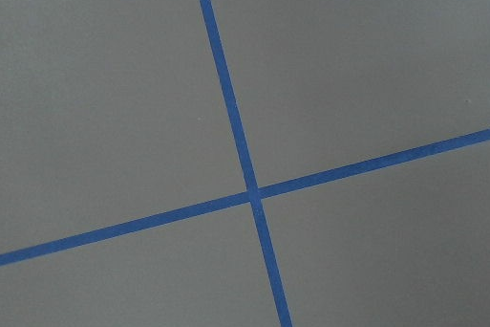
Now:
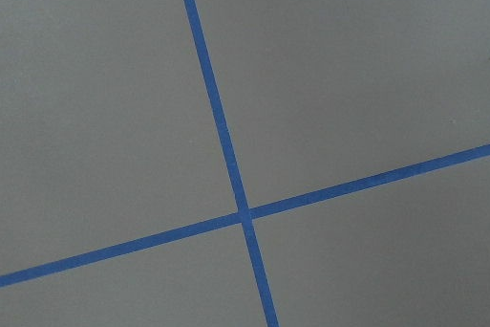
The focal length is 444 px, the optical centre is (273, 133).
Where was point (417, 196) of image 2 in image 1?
[431, 177]
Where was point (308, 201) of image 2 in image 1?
[319, 180]
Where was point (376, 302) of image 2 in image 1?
[387, 284]
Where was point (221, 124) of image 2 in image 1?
[230, 101]
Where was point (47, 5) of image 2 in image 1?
out of view
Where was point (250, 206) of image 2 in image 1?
[259, 185]
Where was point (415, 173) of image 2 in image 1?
[428, 153]
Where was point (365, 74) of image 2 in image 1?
[378, 51]
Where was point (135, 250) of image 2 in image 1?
[141, 228]
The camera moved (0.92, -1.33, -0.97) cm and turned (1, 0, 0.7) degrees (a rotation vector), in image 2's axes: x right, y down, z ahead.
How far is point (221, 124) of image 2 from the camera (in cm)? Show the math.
Match in image 1: (230, 101)
Lens distortion: small
Without the rotation = (230, 101) rotated by (-1, 0, -0.7) degrees = (230, 109)
Shift in y = 109 - 124 = -15 px
Pixels from centre = 109 - 133 = -24 px
Depth = (focal length * move down - pixels from centre * move ahead) / shift = (444 * (-1.33) - (-24) * (-0.97)) / (-15) = (-590.52 - 23.28) / (-15) = -613.8 / (-15) = 40.9 cm
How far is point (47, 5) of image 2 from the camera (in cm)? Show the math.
Match in image 1: out of view, so can't triangulate
Estimated depth ≈ 42.3 cm
